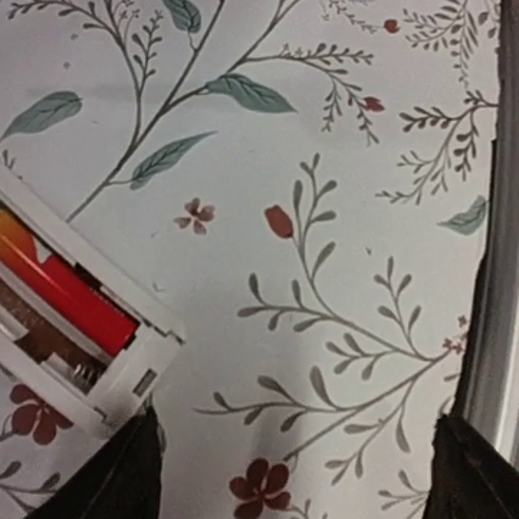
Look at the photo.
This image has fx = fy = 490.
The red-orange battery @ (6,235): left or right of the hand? The lateral correction needed for the red-orange battery @ (6,235) is to the left.
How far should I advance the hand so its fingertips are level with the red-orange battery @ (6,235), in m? The approach depth from the fingertips to the red-orange battery @ (6,235) is about 0.023 m.
